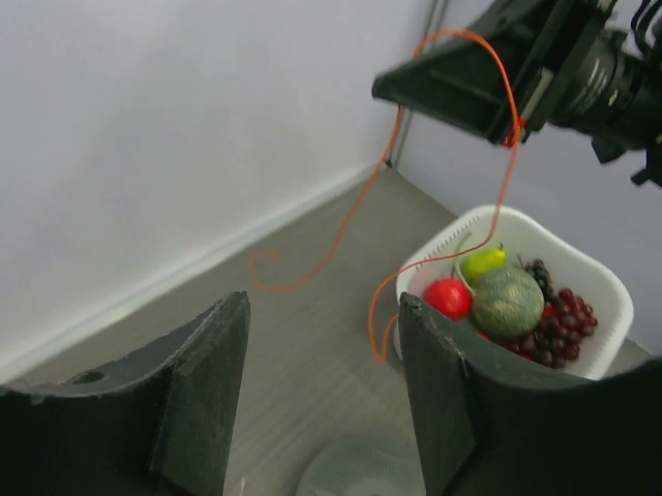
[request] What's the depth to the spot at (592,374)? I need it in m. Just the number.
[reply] 0.531
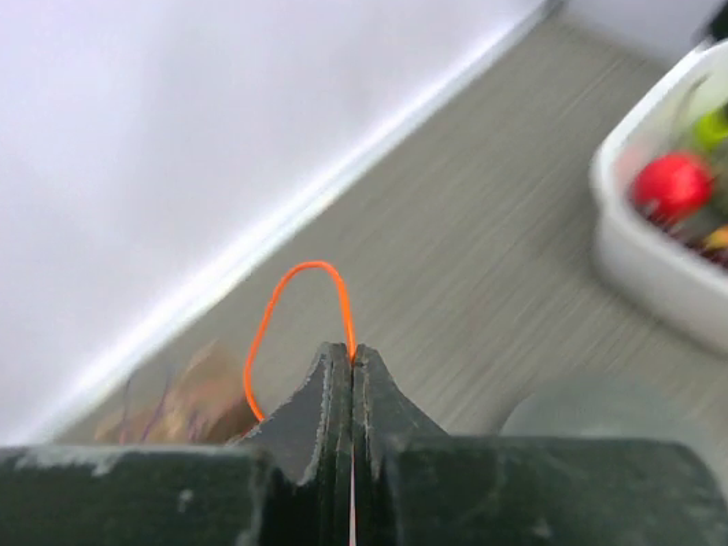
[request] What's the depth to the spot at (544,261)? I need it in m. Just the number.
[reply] 0.667
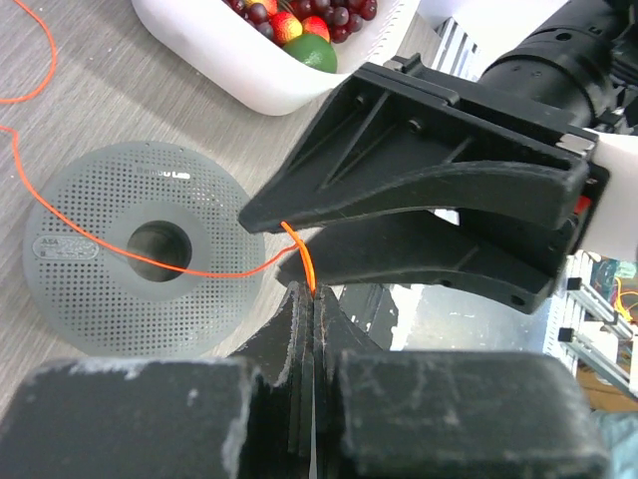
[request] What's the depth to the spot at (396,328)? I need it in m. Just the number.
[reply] 0.560
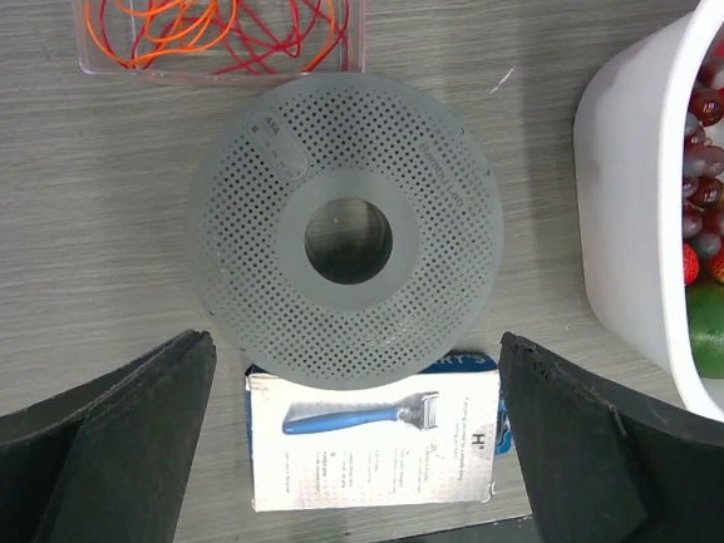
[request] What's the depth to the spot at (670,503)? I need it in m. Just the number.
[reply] 0.067
